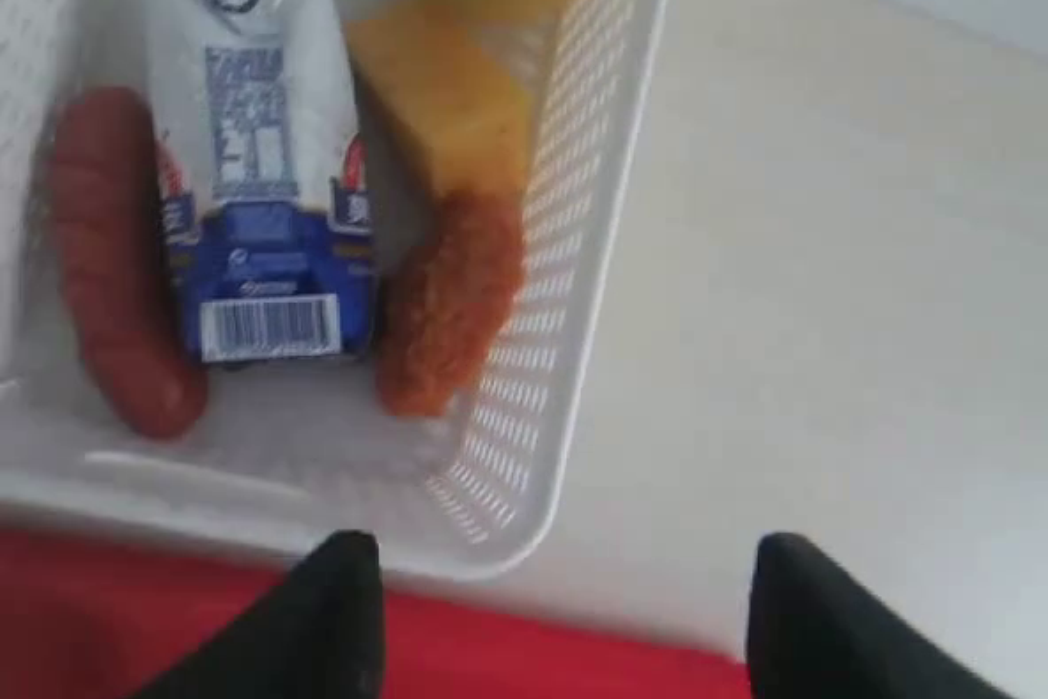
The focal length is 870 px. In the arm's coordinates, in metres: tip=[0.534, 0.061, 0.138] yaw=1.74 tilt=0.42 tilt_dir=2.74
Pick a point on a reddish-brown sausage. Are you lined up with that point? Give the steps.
Reddish-brown sausage: pixel (103, 167)
Going straight down, the gripper lands at: (439, 456)
Error right in the image ≈ -0.088 m
Error up in the image ≈ 0.077 m
Image right, in the arm's axes = (cos(yaw), sin(yaw)) = (cos(1.74), sin(1.74)) = (-0.168, 0.986)
Image up, in the arm's axes = (-sin(yaw), cos(yaw)) = (-0.986, -0.168)
Move = error right · image right + error up · image up = -0.088 · (-0.168, 0.986) + 0.077 · (-0.986, -0.168) = (-0.061, -0.100) m
Goal = tip + move = (0.534, 0.061) + (-0.061, -0.100) = (0.473, -0.039) m
Distance to move = √((-0.061)² + (-0.100)²) = 0.117 m
Lined up (within 0.02 m)? 0.117 ≥ 0.02, so no
